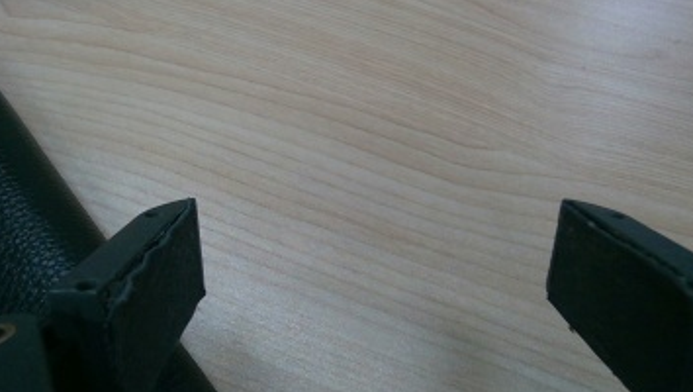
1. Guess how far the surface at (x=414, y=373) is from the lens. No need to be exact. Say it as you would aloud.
twelve centimetres
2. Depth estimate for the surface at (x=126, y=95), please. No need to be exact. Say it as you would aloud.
seventeen centimetres
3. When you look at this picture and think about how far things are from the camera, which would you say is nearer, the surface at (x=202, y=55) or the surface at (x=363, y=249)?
the surface at (x=363, y=249)
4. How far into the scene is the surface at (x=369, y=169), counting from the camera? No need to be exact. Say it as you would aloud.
fifteen centimetres
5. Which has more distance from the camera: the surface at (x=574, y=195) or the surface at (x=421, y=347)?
the surface at (x=574, y=195)
